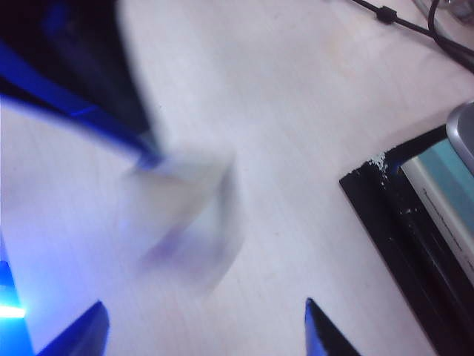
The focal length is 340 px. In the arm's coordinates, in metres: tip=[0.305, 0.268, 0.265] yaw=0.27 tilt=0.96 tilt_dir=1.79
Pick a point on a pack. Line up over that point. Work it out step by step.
Pack: at (186, 215)
Spot straight below the gripper: (211, 316)
Error right in the picture ≈ -0.030 m
Error up in the picture ≈ 0.092 m
Picture right, in the arm's axes = (cos(yaw), sin(yaw)) = (cos(0.27), sin(0.27)) = (0.964, 0.267)
Picture up, in the arm's axes = (-sin(yaw), cos(yaw)) = (-0.267, 0.964)
Move = error right * picture right + error up * picture up = -0.030 * (0.964, 0.267) + 0.092 * (-0.267, 0.964) = (-0.053, 0.081) m
Goal = tip + move = (0.305, 0.268) + (-0.053, 0.081) = (0.252, 0.349) m
Distance to move = sqrt((-0.053)^2 + 0.081^2) = 0.097 m
Lined up to begin with (within 0.02 m)? 0.097 >= 0.02, so no
